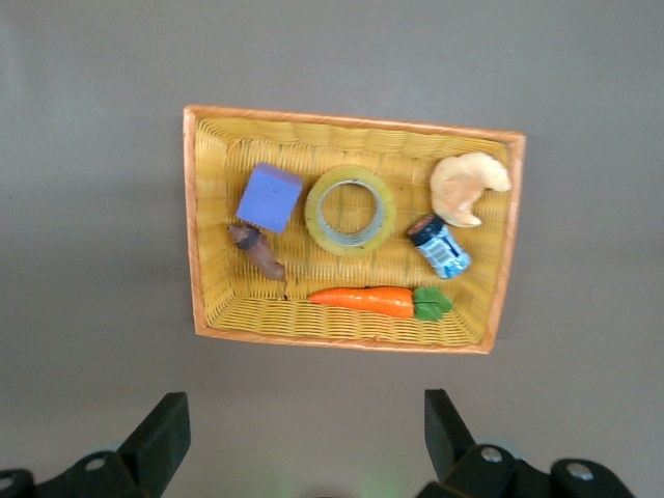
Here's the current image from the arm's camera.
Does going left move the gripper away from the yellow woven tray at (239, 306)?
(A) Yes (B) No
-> B
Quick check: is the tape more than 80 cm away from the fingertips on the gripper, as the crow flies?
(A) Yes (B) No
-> B
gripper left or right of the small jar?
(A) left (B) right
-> A
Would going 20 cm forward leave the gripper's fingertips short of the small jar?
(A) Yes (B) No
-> A
